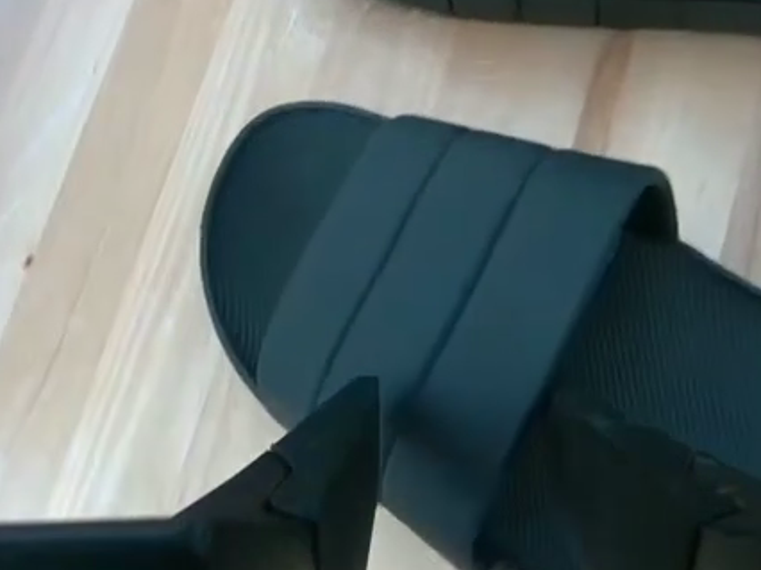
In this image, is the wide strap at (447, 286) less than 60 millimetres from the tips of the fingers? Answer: Yes
